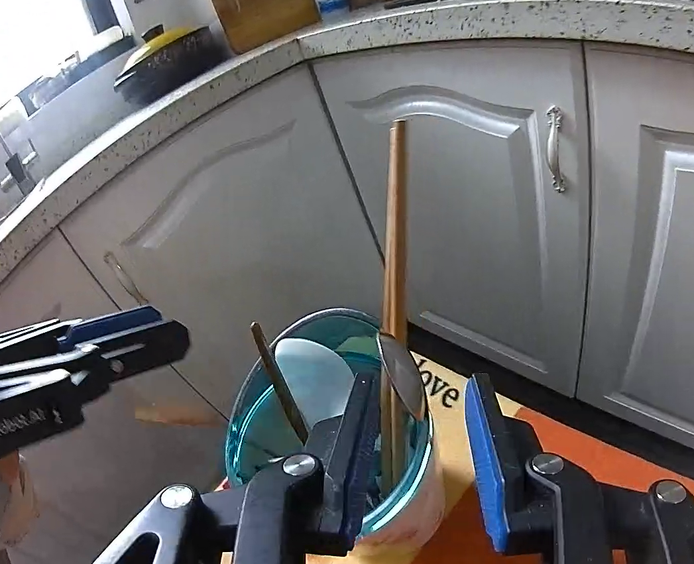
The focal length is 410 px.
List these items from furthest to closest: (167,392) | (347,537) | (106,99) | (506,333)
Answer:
(106,99) → (506,333) → (167,392) → (347,537)

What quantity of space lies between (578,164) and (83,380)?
1.556ft

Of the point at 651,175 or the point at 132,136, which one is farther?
the point at 132,136

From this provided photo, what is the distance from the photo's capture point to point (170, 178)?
0.545m

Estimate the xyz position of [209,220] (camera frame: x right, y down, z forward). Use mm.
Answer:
(-217, -95, 613)

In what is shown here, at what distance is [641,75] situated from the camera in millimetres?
269

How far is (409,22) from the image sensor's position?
0.404m

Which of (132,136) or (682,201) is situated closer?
(682,201)

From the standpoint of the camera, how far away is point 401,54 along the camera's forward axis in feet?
1.553

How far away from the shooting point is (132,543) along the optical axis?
5.8 centimetres

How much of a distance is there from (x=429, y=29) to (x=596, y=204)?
0.283m

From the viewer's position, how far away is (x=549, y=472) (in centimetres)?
6.9

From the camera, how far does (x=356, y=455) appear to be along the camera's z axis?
8.8 cm

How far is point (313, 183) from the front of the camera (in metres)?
0.720

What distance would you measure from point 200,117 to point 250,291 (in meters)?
0.306

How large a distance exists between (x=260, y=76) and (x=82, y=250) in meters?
0.359

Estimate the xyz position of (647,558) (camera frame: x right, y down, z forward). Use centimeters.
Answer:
(5.1, 5.1, 4.5)

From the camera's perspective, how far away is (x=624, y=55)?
269mm

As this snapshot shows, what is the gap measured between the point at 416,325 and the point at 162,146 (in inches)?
28.49

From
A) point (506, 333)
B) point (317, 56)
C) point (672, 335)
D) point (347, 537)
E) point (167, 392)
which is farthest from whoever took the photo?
point (506, 333)

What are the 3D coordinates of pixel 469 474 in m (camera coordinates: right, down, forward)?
(0.087, 0.144, 0.269)

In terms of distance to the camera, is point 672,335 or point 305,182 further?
point 305,182

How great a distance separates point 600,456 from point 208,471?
746 mm
